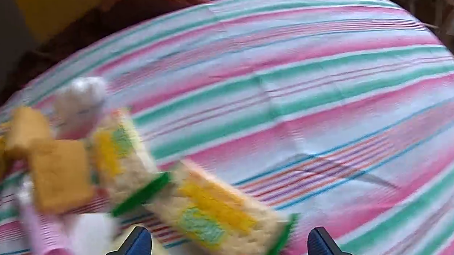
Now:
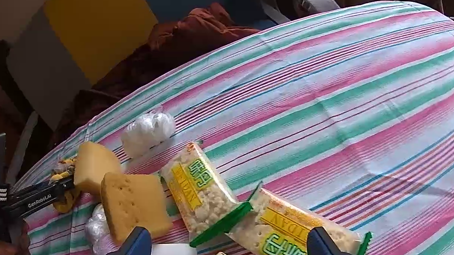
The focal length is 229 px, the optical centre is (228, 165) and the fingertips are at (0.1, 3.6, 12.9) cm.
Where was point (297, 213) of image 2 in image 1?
[217, 187]
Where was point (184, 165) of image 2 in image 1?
[108, 132]
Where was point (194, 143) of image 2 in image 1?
[121, 110]
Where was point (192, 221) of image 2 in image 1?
[112, 190]
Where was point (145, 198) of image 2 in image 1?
[69, 165]
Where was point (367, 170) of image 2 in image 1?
[299, 149]
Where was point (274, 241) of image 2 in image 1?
[193, 215]
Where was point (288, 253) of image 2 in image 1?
[207, 229]
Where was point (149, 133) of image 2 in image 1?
[79, 98]
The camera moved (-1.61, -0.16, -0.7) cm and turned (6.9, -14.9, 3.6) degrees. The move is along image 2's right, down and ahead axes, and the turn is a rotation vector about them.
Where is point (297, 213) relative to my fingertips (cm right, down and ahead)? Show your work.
In image 1: (217, 187)
Lens distortion: too large to triangulate
Depth by eye ≈ 16.7 cm
Right of the camera ≈ 5.3 cm
Down from the camera ≈ 3.7 cm
Offset = (right, down, depth) − fingertips = (5.3, 3.7, 16.7) − (0.1, 3.6, 12.9) = (5.2, 0.1, 3.8) cm
Would the fingertips close on that exact spot? no
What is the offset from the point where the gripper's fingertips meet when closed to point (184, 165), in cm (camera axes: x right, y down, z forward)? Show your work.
In image 1: (108, 132)
Lens distortion: too large to triangulate
Depth by eye ≈ 22.5 cm
Right of the camera = (x − centre x) × depth / focal length = (184 − 228) × 22.5 / 229 = -4.3 cm
Down from the camera = (y − centre y) × depth / focal length = (165 − 165) × 22.5 / 229 = 0.0 cm
Offset = (right, down, depth) − fingertips = (-4.3, 0.0, 22.5) − (0.1, 3.6, 12.9) = (-4.4, -3.6, 9.6) cm
Would the fingertips close on that exact spot? no
